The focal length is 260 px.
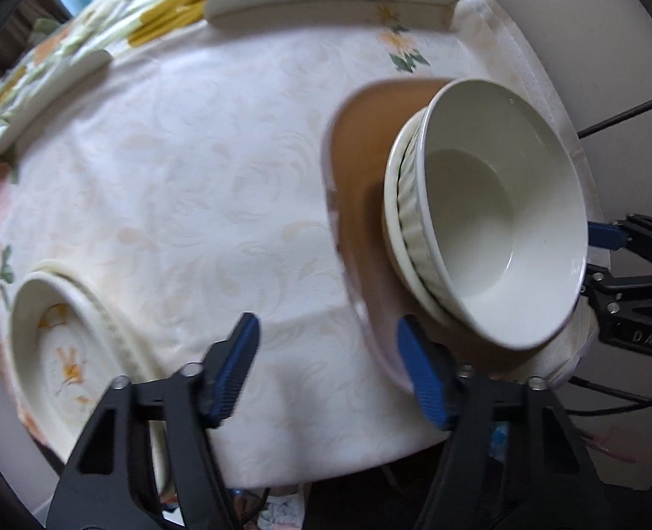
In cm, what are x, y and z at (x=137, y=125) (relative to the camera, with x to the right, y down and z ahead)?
(-14.4, -10.3, 14.2)

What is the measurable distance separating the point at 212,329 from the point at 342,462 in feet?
0.407

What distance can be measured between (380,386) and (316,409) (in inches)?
1.64

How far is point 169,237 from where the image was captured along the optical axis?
5.59 inches

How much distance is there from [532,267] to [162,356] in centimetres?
22.4

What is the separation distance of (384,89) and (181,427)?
14.3 cm

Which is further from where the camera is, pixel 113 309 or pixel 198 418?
pixel 113 309

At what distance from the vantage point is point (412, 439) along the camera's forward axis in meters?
0.149

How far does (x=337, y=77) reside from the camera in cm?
15.5

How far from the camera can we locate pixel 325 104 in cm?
15.4

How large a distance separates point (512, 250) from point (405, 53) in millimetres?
176

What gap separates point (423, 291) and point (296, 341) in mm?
82

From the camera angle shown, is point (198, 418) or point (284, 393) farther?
point (284, 393)

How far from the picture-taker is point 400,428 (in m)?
0.149

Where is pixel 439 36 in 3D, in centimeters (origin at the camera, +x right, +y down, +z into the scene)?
(10.8, -21.6, 16.4)

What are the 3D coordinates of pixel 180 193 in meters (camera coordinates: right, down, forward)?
(-0.091, -0.044, 0.144)

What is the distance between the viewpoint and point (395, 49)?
0.160 m

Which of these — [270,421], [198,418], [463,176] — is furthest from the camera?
[270,421]

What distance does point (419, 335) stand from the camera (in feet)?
0.302

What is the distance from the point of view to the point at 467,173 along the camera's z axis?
122 mm

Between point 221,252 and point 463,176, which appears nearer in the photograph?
point 463,176

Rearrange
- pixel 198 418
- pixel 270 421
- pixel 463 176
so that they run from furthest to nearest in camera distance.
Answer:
1. pixel 270 421
2. pixel 463 176
3. pixel 198 418

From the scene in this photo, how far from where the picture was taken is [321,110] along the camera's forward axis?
0.503 feet
